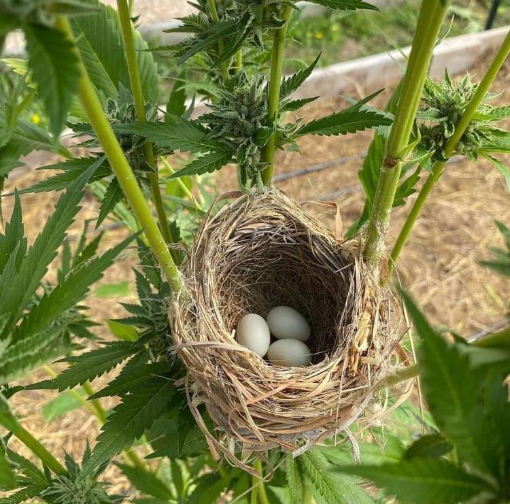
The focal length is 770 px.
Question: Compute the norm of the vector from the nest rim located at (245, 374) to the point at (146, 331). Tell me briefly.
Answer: Close to 0.042m.

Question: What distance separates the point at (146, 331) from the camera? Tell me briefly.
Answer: I'd say 0.285m.

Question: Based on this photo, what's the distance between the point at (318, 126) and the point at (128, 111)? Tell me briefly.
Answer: Close to 0.063m.

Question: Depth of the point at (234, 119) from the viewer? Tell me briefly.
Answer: Maybe 0.241m.

